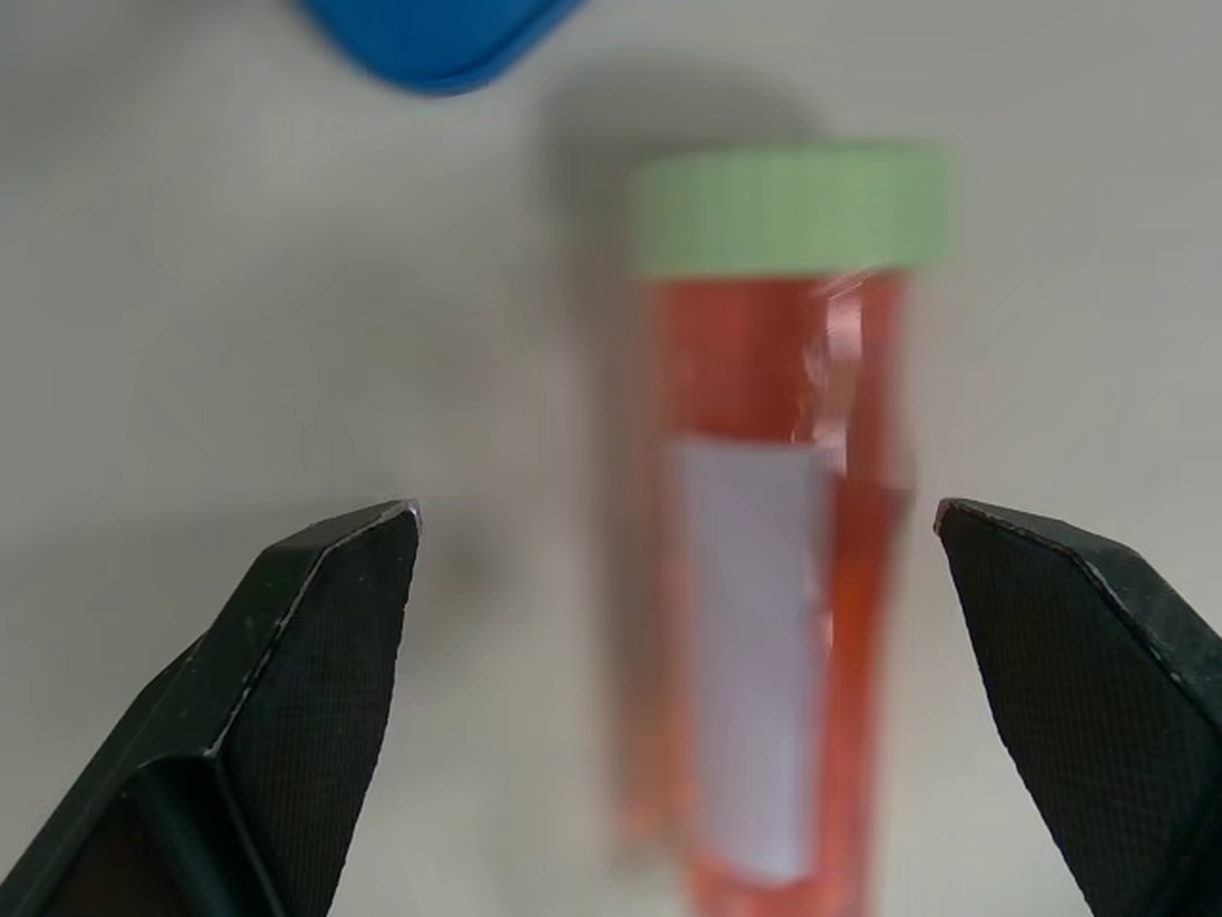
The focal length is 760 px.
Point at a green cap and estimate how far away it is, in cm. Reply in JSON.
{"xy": [816, 209], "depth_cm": 8.1}
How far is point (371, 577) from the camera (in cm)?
8.5
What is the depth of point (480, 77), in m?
0.09
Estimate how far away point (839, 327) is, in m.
0.09
